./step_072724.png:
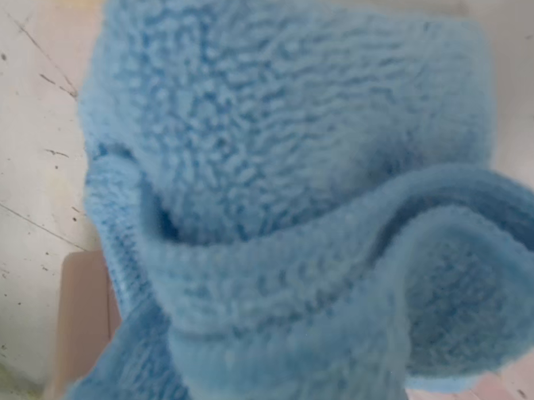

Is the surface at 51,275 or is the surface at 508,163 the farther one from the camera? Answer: surface at 51,275
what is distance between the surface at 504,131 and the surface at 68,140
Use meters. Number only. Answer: 0.161
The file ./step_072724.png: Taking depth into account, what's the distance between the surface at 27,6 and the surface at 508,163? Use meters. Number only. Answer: 0.170
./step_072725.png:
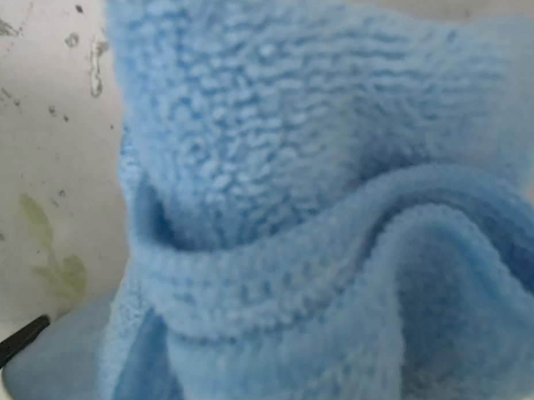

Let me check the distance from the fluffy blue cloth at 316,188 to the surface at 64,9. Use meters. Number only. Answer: 0.124
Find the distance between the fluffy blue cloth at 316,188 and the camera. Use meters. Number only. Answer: 0.061
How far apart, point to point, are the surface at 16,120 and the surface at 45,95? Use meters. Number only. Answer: 0.022
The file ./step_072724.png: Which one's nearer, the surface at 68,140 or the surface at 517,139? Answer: surface at 517,139
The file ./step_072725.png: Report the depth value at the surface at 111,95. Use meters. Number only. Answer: 0.145
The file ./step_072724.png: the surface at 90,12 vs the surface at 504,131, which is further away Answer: surface at 90,12
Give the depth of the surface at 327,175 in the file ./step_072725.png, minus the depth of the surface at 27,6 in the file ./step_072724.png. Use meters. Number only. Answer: -0.081
